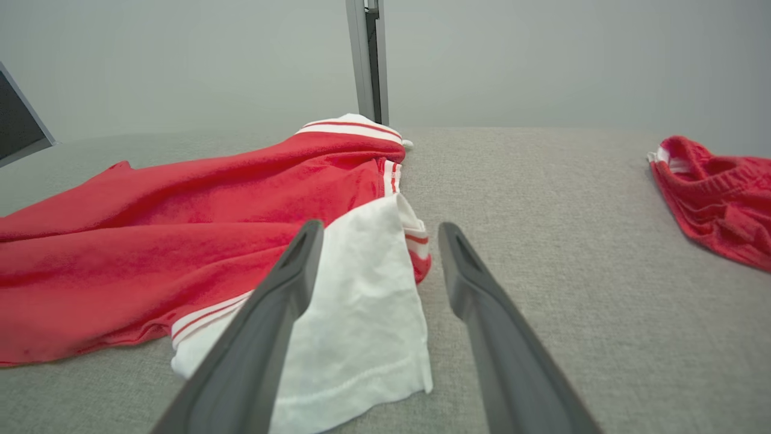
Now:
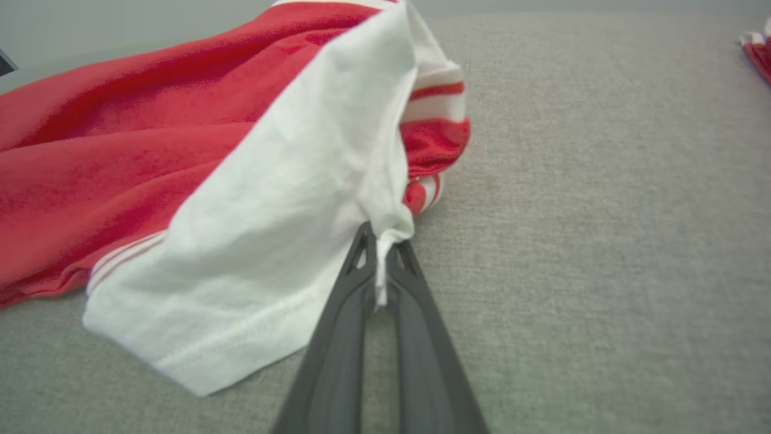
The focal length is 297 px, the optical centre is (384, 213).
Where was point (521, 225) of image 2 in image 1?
hidden
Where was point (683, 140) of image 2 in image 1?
[589, 241]
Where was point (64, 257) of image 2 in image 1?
[143, 316]
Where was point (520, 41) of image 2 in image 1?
[481, 158]
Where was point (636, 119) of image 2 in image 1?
[557, 224]
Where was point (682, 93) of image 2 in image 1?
[594, 203]
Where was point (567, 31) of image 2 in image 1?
[517, 150]
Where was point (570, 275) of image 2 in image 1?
hidden
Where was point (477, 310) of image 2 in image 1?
[436, 360]
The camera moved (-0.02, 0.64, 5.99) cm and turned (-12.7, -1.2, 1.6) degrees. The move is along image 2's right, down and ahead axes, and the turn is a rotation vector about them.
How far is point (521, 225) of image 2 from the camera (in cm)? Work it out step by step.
Same point in image 1: hidden, so can't triangulate
Depth by eye ≈ 11.5 cm
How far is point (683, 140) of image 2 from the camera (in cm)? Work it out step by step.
Same point in image 1: (589, 241)
Lens distortion: too large to triangulate
Depth by eye ≈ 13.8 cm
